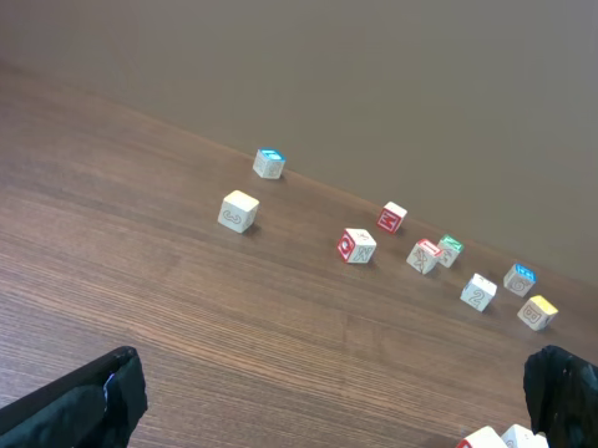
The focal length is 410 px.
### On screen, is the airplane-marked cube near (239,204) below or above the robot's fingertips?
In the frame, the airplane-marked cube near (239,204) is above the robot's fingertips.

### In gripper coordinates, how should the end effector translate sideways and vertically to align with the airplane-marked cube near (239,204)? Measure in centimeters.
You'd move 10.8 cm to the left and 9.6 cm down.

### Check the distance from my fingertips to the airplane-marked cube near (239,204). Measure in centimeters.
The airplane-marked cube near (239,204) is 35.1 cm away.

